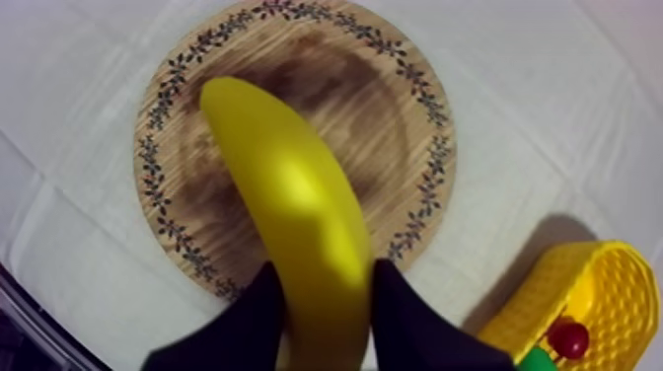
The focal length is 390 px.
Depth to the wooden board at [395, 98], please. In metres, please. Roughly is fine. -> In this image, the depth of the wooden board at [395, 98] is roughly 0.35 metres.
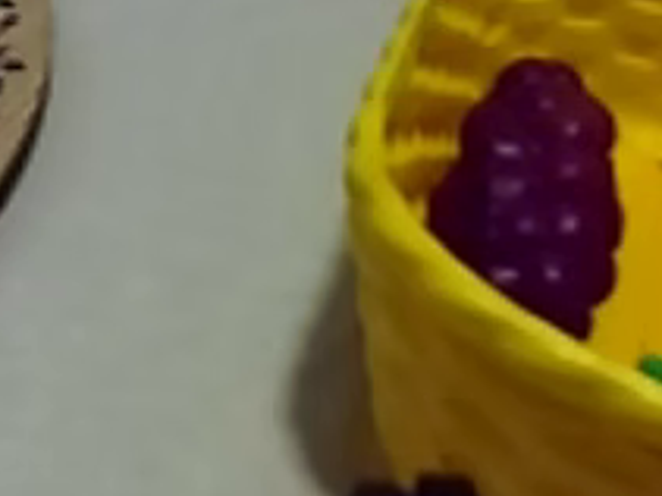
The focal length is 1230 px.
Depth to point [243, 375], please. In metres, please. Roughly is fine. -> In this image, the depth of point [243, 375] is roughly 0.32 metres.
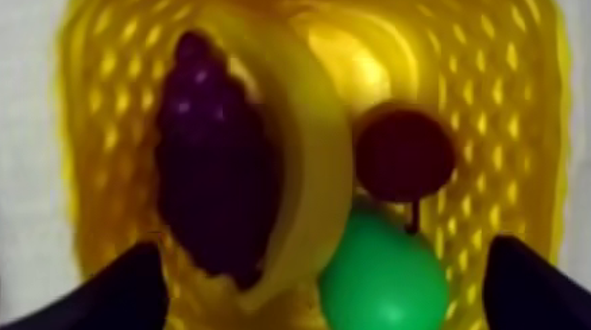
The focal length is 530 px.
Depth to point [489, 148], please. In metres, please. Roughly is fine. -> In this image, the depth of point [489, 148] is roughly 0.22 metres.
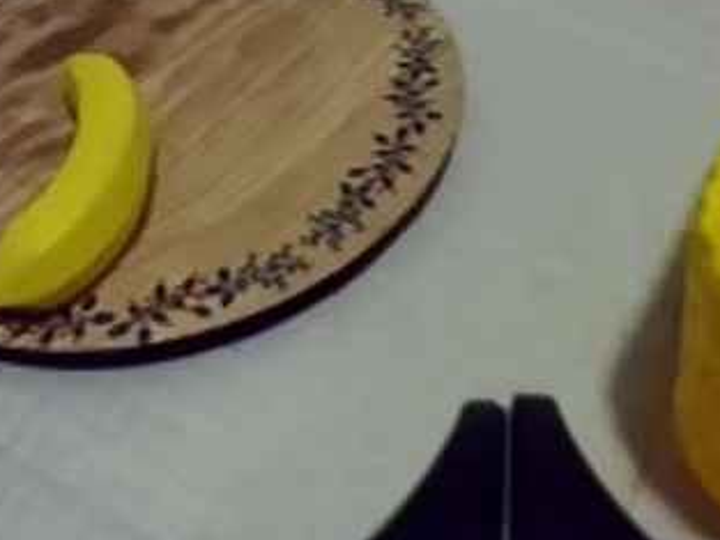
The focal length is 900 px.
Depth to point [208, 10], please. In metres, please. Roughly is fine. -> In this image, the depth of point [208, 10] is roughly 0.43 metres.
